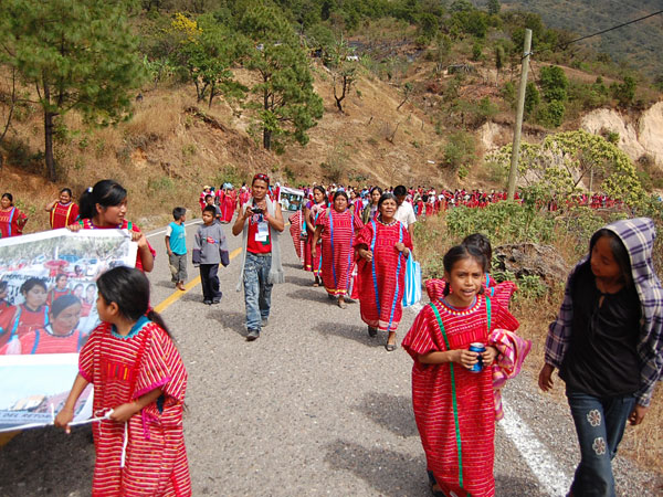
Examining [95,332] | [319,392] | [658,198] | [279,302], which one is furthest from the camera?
[658,198]

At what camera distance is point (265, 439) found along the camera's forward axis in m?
3.80

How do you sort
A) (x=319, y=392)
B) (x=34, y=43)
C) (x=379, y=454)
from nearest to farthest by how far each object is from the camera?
1. (x=379, y=454)
2. (x=319, y=392)
3. (x=34, y=43)

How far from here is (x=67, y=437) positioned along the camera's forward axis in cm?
364

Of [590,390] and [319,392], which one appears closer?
[590,390]

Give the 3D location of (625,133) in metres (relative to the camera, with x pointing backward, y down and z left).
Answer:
(-68.50, -14.31, -36.48)

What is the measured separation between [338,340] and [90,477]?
11.2ft

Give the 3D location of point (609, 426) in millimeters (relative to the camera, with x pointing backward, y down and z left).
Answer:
(-2734, 882, -1374)

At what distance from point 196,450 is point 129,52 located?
19.1 metres

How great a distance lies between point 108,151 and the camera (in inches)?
1034

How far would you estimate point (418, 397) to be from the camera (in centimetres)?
320

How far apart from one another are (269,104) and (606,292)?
42166 millimetres

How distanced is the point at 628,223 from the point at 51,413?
2.94 m

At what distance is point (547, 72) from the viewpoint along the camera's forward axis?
7581 centimetres

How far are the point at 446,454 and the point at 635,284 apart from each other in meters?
1.33

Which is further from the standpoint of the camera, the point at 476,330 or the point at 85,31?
the point at 85,31

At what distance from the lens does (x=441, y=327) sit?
302cm

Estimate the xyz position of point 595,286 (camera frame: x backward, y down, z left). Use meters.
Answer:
(-2.76, 0.19, -1.32)

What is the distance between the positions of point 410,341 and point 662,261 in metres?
6.68

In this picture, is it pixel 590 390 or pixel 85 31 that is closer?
pixel 590 390

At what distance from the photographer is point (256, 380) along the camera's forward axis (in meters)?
4.85

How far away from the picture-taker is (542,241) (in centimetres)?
1098

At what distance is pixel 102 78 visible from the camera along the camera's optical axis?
19188mm
